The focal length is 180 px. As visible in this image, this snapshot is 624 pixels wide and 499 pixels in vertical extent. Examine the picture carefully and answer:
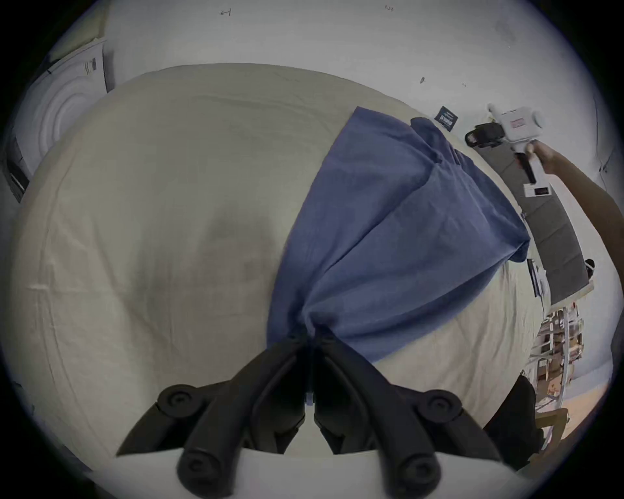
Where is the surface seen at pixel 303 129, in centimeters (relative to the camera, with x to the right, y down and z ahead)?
(-1.2, -16.2, 21.2)

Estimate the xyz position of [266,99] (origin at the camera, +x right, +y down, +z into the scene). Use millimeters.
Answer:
(-77, -252, 235)

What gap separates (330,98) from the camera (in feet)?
1.035

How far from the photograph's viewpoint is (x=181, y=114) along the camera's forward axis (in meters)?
0.174

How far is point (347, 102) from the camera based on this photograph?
0.338 metres

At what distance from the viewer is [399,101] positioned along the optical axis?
2.173 feet

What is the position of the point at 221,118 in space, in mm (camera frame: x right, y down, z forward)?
(-120, -175, 183)

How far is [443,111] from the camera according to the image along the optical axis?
0.708m

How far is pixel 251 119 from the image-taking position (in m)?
0.194

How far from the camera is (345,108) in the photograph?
0.303 meters

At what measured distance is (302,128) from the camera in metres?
0.213

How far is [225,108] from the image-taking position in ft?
0.645
